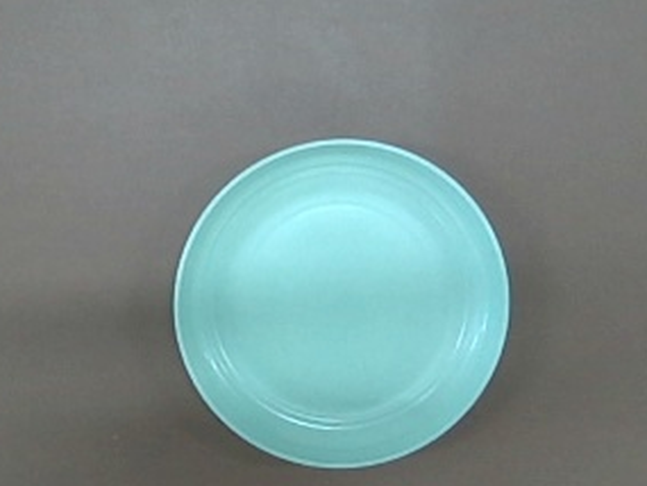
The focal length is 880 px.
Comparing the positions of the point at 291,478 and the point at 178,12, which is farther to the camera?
the point at 291,478

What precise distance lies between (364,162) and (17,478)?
0.972 ft

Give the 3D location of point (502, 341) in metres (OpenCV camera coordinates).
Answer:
(0.106, 0.059, 0.528)

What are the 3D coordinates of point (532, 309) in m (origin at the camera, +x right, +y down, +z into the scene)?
(0.129, 0.042, 0.558)

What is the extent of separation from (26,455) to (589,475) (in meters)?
0.36

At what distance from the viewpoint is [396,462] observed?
1.843ft

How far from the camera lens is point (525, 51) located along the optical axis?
54.0 cm

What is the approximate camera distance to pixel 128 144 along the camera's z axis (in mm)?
529

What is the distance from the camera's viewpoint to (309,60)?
1.743ft

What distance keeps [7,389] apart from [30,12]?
232mm

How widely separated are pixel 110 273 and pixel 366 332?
0.533 feet

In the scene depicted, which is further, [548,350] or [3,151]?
[548,350]

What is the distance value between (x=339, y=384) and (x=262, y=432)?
56 mm

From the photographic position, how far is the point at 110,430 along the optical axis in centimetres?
54.6

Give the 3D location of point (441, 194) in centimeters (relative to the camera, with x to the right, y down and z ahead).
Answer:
(6.9, -2.8, 52.7)

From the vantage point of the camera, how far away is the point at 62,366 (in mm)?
540

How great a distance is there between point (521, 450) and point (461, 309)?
0.10 metres

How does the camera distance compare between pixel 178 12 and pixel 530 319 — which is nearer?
pixel 178 12

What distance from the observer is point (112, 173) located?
530 mm

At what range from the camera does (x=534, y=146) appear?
0.55 meters

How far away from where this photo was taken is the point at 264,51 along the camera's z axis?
529mm
